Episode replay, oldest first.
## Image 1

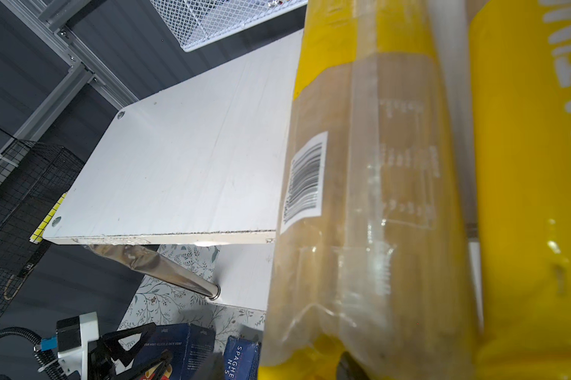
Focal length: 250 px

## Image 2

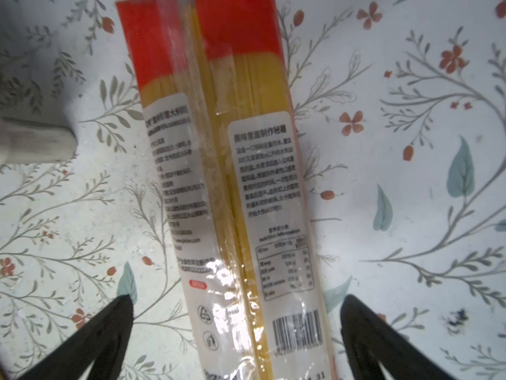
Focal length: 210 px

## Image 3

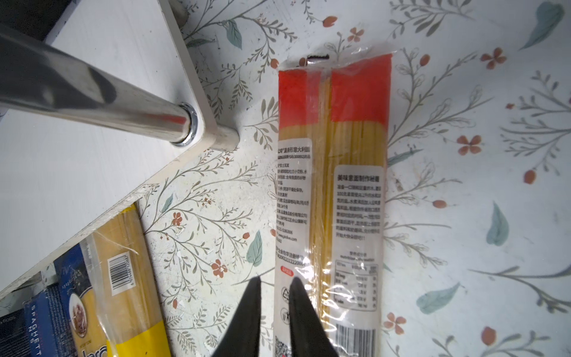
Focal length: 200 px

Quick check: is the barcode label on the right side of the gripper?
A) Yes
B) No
B
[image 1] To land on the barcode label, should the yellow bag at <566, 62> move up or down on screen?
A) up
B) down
B
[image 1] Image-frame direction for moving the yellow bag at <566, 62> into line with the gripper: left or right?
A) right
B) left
B
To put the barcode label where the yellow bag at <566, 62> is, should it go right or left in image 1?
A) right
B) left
A
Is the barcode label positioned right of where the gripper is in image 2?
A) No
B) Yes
B
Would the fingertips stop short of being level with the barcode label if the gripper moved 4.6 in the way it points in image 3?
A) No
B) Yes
A
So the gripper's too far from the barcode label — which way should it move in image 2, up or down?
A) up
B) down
B
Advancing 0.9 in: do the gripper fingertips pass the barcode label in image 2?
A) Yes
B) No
A
